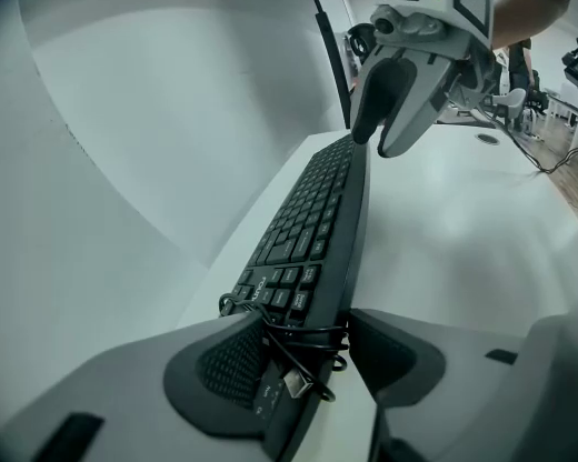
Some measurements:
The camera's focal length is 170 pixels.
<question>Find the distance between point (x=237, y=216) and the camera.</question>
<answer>54.6 cm</answer>
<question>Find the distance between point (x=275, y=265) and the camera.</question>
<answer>11.7 cm</answer>
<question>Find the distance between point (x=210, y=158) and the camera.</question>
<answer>44.2 cm</answer>
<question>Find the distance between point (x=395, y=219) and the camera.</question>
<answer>20.5 cm</answer>
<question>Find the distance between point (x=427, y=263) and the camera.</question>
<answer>15.1 cm</answer>
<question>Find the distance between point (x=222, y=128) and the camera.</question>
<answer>45.7 cm</answer>
